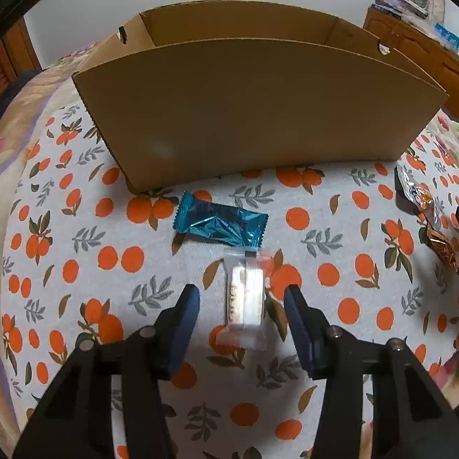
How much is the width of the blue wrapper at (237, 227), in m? 0.026 m.
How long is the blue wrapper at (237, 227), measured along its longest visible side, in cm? 6.5 cm.
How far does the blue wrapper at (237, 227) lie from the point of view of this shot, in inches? 6.1 in.
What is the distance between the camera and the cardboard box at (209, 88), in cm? 9.9 cm.
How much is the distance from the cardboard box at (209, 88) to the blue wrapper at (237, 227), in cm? 9.5 cm.
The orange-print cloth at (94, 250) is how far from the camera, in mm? 153 mm.
